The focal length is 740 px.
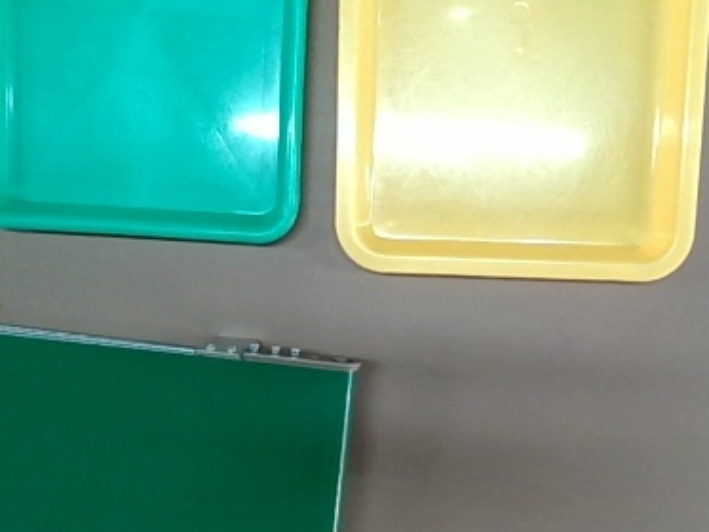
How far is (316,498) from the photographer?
0.523 meters

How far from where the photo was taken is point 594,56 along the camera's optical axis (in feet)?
1.803

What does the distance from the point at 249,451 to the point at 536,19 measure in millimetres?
382

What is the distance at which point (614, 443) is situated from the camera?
0.567m

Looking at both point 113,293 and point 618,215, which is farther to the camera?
point 113,293

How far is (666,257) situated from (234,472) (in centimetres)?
35.2

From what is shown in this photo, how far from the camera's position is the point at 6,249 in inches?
23.94

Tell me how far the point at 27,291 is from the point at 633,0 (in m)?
0.522

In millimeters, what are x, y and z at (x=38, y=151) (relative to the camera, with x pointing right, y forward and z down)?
(-244, 599, -88)

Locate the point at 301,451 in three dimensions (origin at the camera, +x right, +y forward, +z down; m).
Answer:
(-0.037, 0.521, 0.132)

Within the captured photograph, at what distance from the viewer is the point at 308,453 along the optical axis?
20.51 inches

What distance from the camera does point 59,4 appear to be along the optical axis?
1.938ft

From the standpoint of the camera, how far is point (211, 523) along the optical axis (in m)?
0.529

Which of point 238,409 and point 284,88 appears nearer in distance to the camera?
point 238,409

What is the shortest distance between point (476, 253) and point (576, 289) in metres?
0.087

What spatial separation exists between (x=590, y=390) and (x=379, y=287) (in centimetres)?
18.6

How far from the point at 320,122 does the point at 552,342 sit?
0.816 ft

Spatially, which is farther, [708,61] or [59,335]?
[59,335]

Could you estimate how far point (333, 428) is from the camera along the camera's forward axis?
1.702 feet

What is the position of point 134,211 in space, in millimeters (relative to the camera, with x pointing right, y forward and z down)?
(-168, 586, -41)

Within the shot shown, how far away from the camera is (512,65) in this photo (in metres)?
0.556
